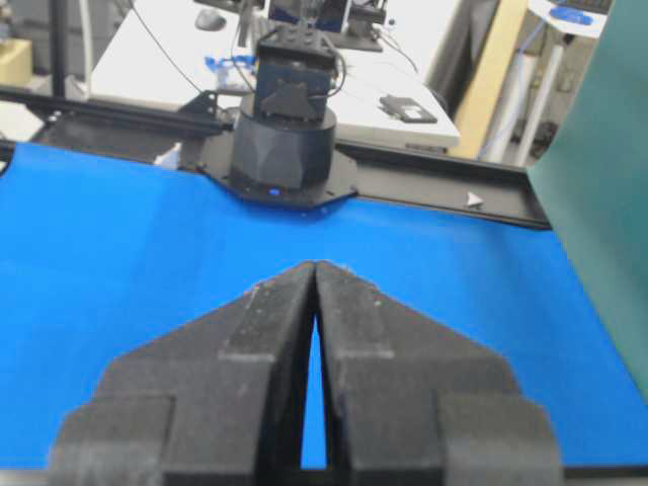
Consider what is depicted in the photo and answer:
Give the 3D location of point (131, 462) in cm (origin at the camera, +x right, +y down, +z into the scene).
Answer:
(-2.3, 2.5, 7.8)

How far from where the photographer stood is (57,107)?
2.988 feet

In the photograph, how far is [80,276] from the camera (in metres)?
0.603

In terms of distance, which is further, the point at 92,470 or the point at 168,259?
the point at 168,259

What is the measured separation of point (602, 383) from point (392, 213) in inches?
12.71

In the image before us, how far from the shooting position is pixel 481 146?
7.289ft

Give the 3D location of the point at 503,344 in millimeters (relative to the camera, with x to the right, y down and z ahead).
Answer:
(176, 89, 631)

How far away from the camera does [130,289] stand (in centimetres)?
60.0

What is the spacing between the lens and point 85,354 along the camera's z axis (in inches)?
20.45

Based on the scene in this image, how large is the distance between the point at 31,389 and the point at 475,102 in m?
1.893

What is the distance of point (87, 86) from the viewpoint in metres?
1.017

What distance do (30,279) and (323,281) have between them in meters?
0.521

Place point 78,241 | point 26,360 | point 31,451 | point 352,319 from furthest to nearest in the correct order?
point 78,241 → point 26,360 → point 31,451 → point 352,319

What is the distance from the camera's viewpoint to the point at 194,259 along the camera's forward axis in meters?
0.659

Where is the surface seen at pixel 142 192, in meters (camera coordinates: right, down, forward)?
(-0.203, -0.068, 0.753)

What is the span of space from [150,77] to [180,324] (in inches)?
26.34

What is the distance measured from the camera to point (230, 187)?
2.530 ft

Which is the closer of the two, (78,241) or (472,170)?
(78,241)

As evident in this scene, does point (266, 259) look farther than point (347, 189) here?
No

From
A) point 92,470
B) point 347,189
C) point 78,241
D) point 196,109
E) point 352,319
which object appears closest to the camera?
point 92,470

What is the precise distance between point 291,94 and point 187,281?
240 millimetres

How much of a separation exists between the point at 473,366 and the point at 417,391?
0.034ft

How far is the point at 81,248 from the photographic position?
64.1 cm
